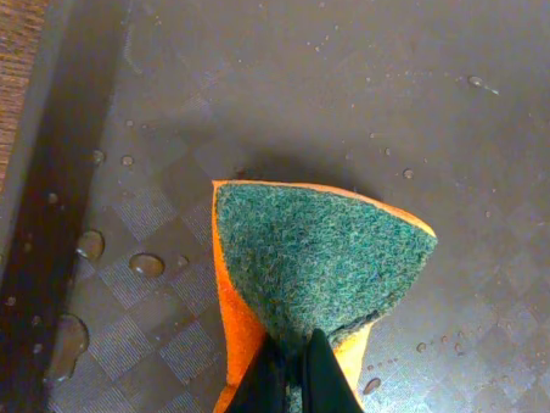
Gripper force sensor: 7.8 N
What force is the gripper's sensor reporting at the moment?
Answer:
The gripper force sensor reads 7.8 N.
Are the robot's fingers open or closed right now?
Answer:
Closed, pinching something
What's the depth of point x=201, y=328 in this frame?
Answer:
About 4.4 in
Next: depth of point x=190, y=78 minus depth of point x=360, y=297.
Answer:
About 0.9 in
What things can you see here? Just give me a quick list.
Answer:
Green-and-orange sponge, wet dark tray, water droplets, gripper fingertips, bit of wooden surface
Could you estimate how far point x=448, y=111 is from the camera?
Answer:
About 5.4 in
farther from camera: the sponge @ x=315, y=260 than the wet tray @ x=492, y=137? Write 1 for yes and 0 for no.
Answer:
0
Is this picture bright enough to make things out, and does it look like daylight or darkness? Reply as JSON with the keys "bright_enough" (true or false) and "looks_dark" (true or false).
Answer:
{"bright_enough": true, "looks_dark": false}
